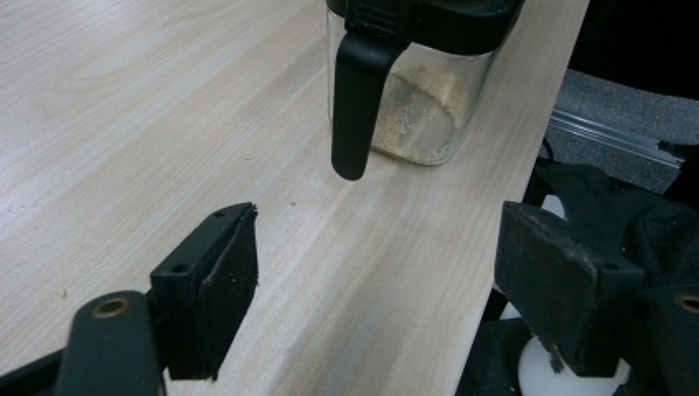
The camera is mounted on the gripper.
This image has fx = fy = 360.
| estimated depth of the spot at pixel (x=20, y=254) | 15 cm |
| the spot at pixel (x=676, y=146) vs the spot at pixel (x=340, y=215) depth delta | 85 cm |
| the spot at pixel (x=340, y=215) / the spot at pixel (x=20, y=254) distance | 14 cm |
| the spot at pixel (x=304, y=160) depth from viewpoint | 19 cm |
| estimated depth of the spot at pixel (x=541, y=25) | 27 cm |
| closer one (the spot at pixel (x=210, y=94), the spot at pixel (x=445, y=258)) | the spot at pixel (x=445, y=258) |
